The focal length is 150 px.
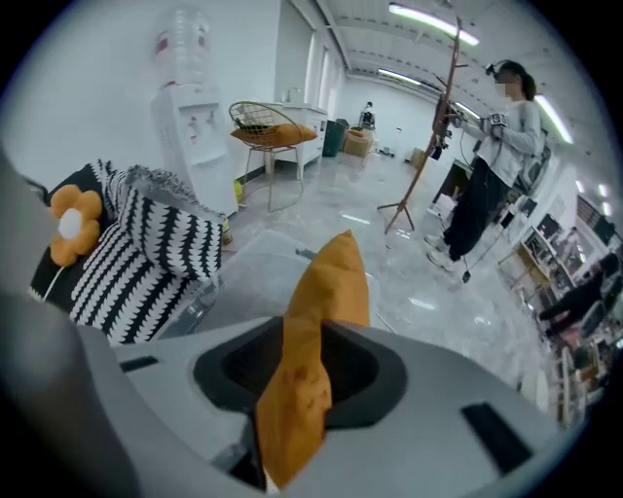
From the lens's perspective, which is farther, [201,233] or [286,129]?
[286,129]

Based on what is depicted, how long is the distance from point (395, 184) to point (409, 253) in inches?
66.07

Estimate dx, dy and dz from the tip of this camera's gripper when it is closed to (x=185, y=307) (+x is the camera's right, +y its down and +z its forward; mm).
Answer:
(-312, 106, 205)

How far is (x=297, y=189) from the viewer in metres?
1.409

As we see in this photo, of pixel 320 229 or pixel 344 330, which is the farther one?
pixel 320 229

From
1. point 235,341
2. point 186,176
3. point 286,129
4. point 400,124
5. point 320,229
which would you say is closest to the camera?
point 235,341

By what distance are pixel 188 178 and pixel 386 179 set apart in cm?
263.3

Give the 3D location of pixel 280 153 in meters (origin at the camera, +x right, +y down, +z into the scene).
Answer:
(-0.265, -1.022, 1.417)

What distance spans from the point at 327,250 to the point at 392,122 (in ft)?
18.417

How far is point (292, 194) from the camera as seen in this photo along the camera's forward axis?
52.39 inches

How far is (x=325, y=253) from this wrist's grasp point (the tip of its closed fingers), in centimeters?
25.0

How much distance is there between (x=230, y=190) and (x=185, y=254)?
2.383ft

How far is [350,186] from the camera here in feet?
5.437

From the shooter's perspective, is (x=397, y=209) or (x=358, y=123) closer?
(x=397, y=209)

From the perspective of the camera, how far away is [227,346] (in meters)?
0.060

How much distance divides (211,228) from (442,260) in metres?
1.433

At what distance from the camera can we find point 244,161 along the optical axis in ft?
4.162

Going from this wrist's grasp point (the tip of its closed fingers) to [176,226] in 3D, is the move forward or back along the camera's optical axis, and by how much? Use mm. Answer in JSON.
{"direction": "forward", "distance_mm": 172}

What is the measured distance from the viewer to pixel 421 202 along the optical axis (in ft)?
5.662

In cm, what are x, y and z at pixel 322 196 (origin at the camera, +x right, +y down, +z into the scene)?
(16.4, -48.8, 135.9)

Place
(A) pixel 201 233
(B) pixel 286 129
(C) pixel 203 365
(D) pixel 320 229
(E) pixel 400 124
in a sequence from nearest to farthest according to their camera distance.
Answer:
(C) pixel 203 365
(A) pixel 201 233
(B) pixel 286 129
(D) pixel 320 229
(E) pixel 400 124

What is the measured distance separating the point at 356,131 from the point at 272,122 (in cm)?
321.2

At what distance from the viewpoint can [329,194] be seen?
1419 millimetres

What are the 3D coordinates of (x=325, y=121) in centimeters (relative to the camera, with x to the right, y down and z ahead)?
(27.9, -176.0, 166.1)

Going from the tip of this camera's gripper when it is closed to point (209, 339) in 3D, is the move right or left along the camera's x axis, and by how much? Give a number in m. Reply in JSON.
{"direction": "left", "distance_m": 0.044}

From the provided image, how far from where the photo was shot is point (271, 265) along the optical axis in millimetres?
515

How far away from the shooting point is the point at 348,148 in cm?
299.5
